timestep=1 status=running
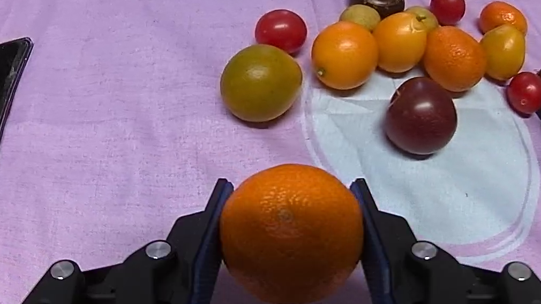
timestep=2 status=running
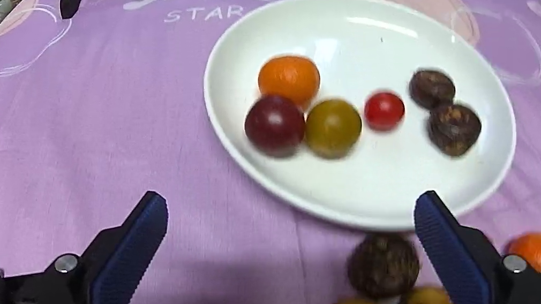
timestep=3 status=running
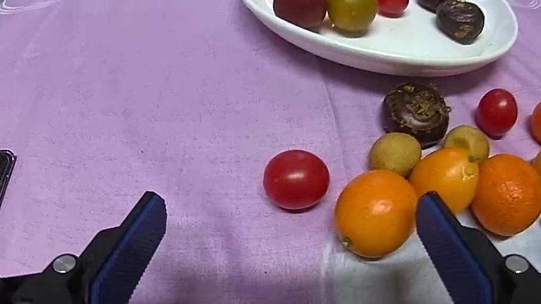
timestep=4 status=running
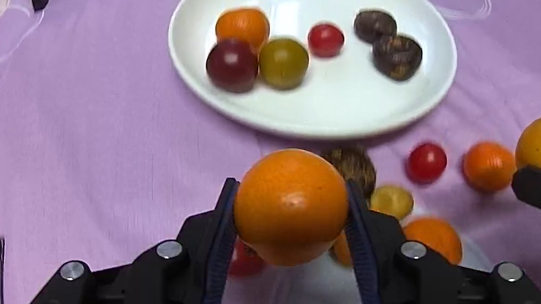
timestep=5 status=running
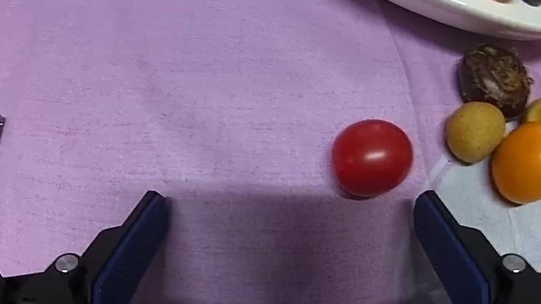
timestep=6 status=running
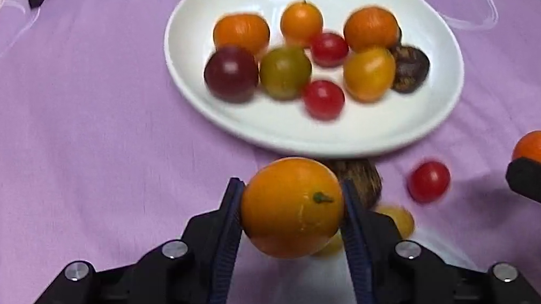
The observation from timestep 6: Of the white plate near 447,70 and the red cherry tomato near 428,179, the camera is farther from the white plate.
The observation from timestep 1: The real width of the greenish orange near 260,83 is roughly thirty-six millimetres.
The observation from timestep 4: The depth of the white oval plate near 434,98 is two hundred twenty-one millimetres.
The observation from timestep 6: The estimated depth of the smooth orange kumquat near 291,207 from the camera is ninety-six millimetres.
